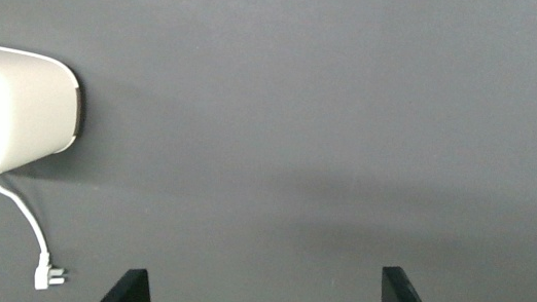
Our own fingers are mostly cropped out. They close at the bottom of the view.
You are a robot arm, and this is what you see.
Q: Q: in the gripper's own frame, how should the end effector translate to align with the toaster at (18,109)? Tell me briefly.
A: It needs 29 cm to the left and 8 cm up.
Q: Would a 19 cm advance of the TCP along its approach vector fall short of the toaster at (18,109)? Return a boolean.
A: True
